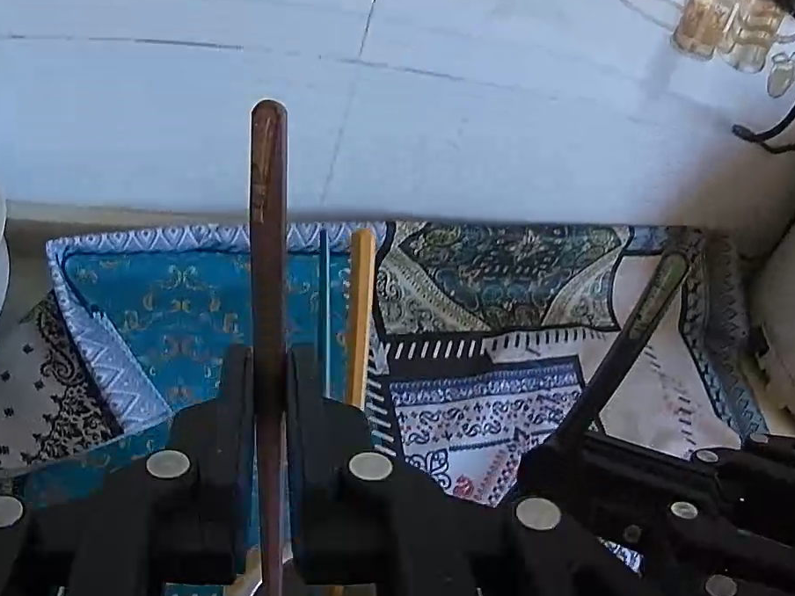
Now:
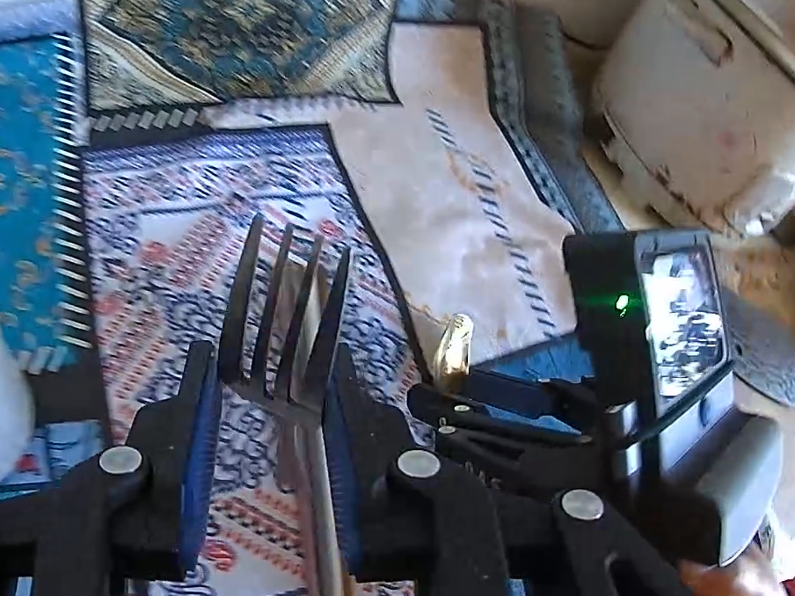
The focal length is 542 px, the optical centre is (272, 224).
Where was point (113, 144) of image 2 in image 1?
[413, 375]
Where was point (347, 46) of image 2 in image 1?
[586, 275]
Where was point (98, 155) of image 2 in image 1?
[403, 386]
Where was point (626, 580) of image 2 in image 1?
on the gripper
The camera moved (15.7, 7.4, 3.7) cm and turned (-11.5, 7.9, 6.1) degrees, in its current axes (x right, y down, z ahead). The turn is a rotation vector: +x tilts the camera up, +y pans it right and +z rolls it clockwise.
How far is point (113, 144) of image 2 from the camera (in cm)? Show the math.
Match in image 1: (413, 375)
Lens distortion: too large to triangulate
Estimated depth ~ 33.9 cm
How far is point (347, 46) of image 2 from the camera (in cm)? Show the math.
Match in image 1: (586, 275)
Lens distortion: too large to triangulate
Estimated depth ~ 42.0 cm
